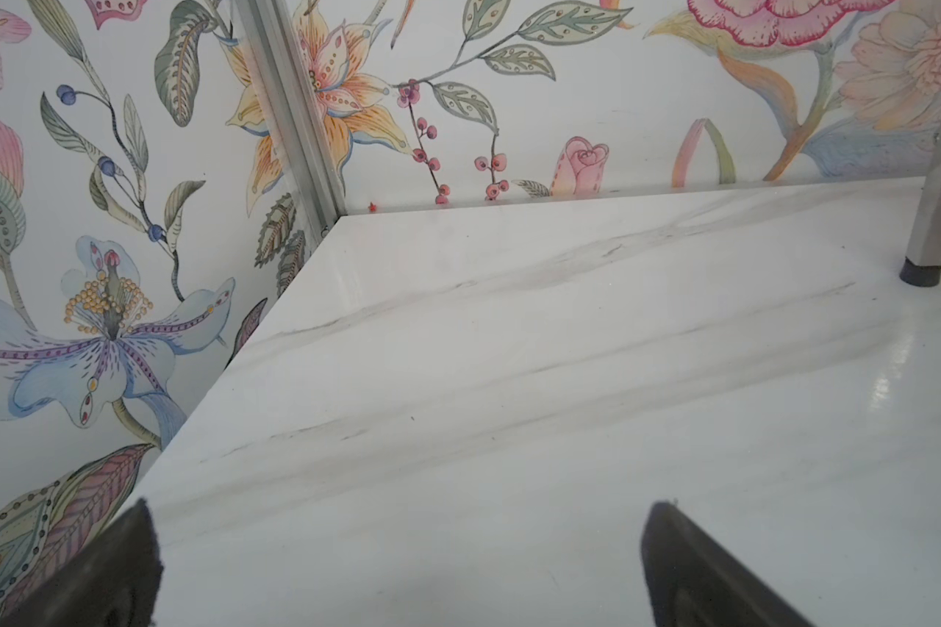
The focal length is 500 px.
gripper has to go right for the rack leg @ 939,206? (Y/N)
Y.
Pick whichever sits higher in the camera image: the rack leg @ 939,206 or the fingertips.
The rack leg @ 939,206.
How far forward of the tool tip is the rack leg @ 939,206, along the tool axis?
~17.9 centimetres.
